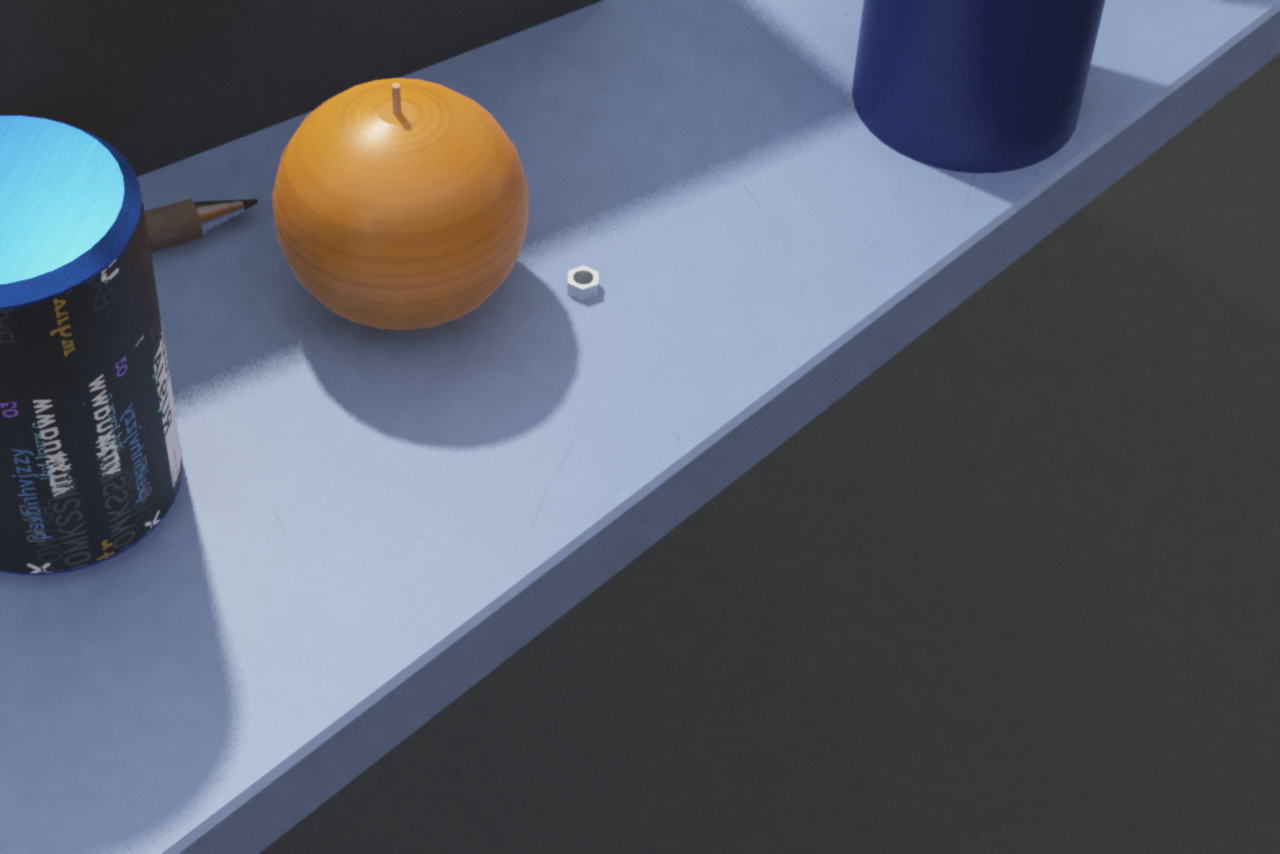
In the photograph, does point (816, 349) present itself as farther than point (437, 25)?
No

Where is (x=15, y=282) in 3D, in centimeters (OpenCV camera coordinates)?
(-15.4, -3.6, 56.3)

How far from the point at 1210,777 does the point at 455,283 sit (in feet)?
2.80

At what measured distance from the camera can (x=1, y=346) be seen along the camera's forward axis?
1.876 ft

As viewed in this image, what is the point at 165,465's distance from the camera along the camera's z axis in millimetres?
643

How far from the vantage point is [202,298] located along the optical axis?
720mm

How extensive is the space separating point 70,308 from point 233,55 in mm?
200

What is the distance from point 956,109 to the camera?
0.76 metres

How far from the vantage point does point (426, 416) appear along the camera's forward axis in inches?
27.13

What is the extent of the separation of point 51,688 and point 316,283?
0.14 m

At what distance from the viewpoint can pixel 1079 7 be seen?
738mm

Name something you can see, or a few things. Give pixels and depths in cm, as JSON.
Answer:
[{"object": "nut", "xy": [583, 277], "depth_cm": 73.1}]

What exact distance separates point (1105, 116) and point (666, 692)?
0.69 metres

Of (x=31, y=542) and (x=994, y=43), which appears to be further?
(x=994, y=43)

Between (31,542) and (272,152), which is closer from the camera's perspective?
(31,542)

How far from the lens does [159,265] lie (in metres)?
0.73

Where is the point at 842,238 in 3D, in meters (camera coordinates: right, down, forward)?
(0.067, -0.062, 0.752)

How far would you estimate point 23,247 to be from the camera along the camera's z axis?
0.57 metres
